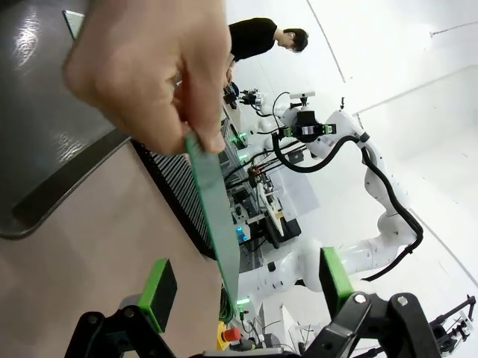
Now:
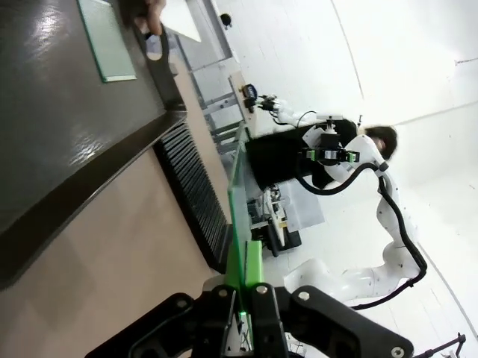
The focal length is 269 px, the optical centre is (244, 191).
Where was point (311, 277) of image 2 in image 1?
[308, 256]
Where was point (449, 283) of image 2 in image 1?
[453, 252]
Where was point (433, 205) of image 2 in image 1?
[427, 178]
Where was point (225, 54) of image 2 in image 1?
hidden
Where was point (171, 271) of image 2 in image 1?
[160, 256]
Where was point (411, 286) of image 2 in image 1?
[411, 252]
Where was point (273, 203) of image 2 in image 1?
[267, 195]
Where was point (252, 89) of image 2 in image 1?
[233, 87]
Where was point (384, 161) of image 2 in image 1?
[364, 132]
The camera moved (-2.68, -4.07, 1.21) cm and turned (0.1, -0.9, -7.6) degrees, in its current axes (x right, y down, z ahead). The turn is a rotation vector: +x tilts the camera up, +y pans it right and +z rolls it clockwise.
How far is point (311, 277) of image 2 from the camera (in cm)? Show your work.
Match in image 1: (308, 256)
Lens distortion: too large to triangulate
Depth by eye ~ 86.1 cm
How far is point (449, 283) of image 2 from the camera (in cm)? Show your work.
Match in image 1: (453, 252)
Lens distortion: too large to triangulate
Depth by eye ~ 262.0 cm
